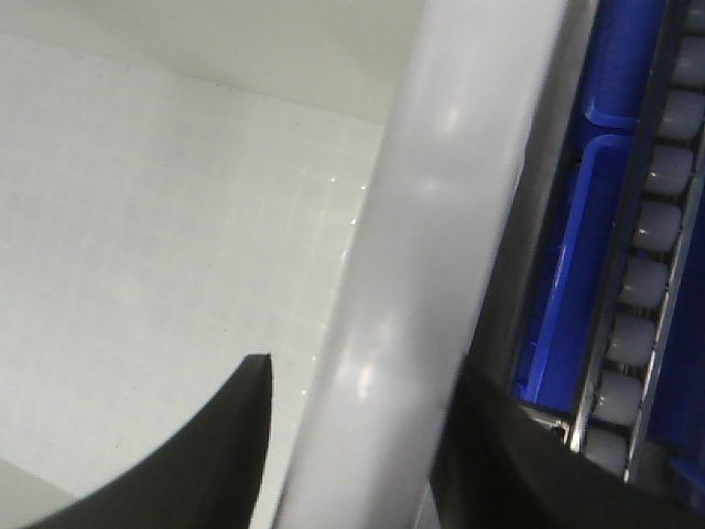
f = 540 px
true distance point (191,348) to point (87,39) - 179 mm
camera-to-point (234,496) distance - 82 mm
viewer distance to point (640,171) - 332 mm
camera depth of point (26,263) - 344 mm
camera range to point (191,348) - 306 mm
